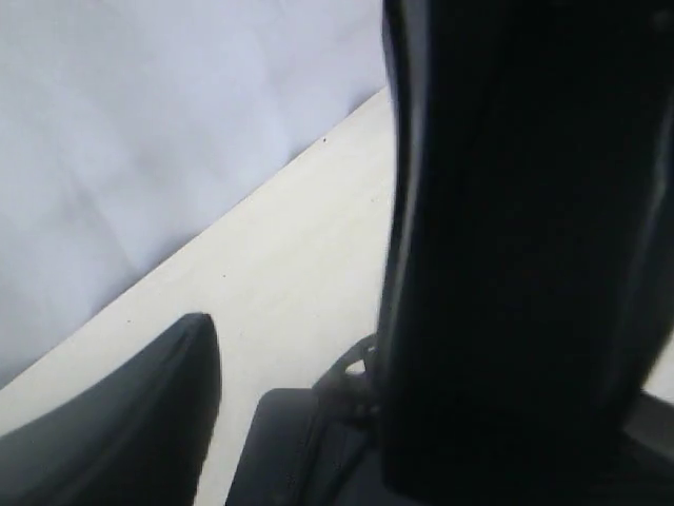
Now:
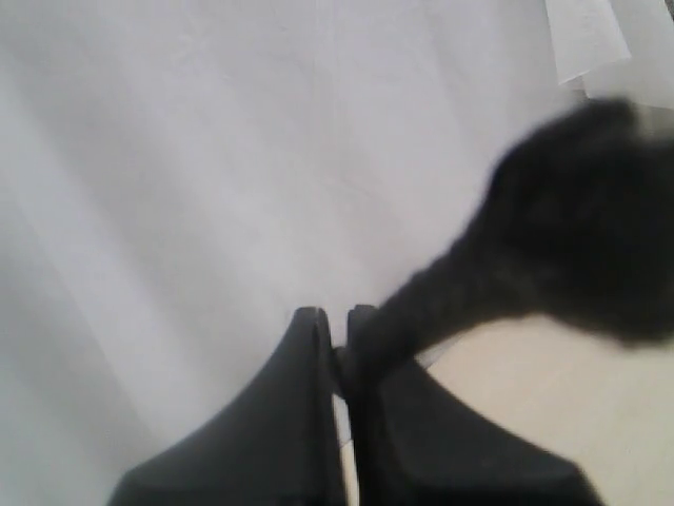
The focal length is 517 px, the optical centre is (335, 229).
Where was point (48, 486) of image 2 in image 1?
out of view
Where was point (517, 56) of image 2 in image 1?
out of view
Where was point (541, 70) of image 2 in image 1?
out of view
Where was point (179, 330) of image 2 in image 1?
out of view
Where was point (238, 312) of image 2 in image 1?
out of view
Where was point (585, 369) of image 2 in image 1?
[358, 216]
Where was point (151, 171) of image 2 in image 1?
out of view
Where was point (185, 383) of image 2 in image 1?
out of view
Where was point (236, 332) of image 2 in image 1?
out of view
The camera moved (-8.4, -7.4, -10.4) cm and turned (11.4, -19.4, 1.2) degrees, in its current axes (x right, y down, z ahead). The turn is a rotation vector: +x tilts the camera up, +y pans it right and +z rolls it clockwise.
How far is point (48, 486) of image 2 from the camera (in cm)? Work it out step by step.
Match in image 1: out of view, so can't triangulate
Depth ≈ 49.7 cm
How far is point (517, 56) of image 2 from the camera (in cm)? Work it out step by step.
Match in image 1: out of view, so can't triangulate
Depth ≈ 78.7 cm
